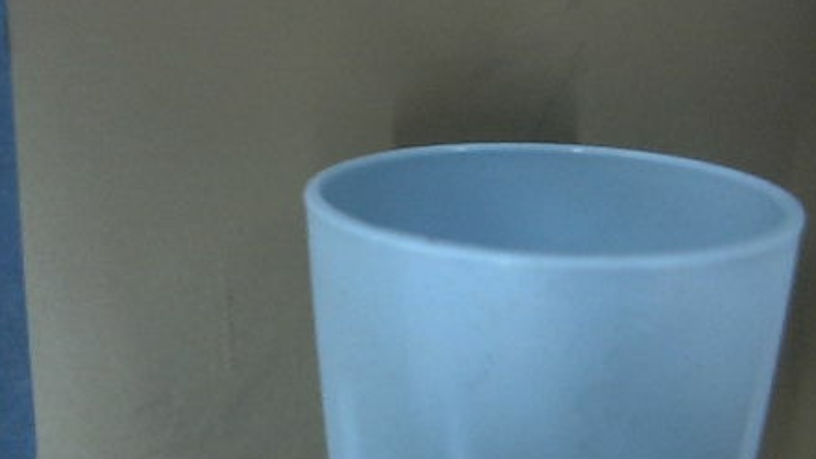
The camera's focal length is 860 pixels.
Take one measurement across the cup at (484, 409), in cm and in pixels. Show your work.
Actual span ~ 7.9 cm
Edges: (324, 409), (766, 409)
Span in the image = 766 - 324 = 442 px
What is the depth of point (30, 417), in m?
0.181
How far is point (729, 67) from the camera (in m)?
0.185
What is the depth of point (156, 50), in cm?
17.1
